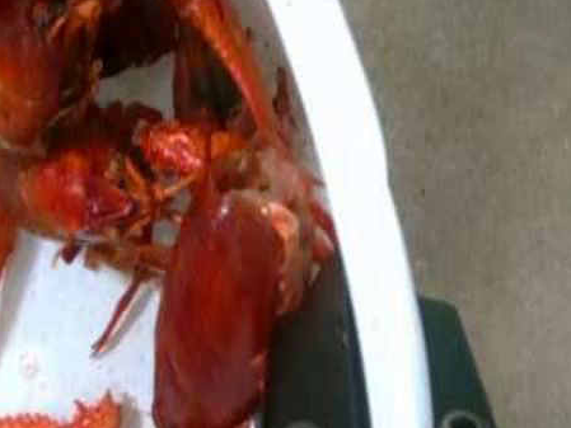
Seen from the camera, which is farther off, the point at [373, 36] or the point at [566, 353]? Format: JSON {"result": "point at [373, 36]"}
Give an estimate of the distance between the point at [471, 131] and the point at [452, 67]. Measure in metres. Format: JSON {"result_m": 0.059}
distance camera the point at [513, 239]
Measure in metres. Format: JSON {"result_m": 0.667}
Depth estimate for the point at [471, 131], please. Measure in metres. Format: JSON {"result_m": 0.693}
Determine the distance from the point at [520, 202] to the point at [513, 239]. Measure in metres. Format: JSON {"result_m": 0.031}
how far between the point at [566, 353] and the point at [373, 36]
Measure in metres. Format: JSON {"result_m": 0.346}
